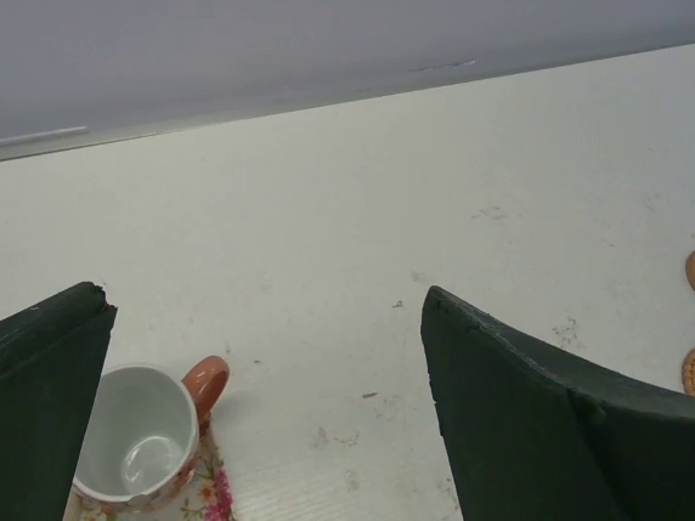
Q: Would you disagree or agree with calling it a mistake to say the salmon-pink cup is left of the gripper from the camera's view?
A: Disagree
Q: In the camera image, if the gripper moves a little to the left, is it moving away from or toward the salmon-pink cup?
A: Toward
